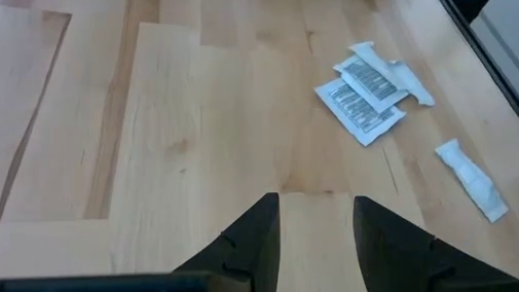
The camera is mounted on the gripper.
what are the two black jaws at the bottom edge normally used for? They're used to grip and pick up objects.
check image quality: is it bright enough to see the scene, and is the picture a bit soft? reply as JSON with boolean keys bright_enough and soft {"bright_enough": true, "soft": true}
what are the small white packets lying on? a light wooden surface
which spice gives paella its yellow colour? saffron
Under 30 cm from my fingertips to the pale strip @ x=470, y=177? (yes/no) yes
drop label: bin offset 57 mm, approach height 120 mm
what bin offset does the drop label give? The bin offset is 57 mm.
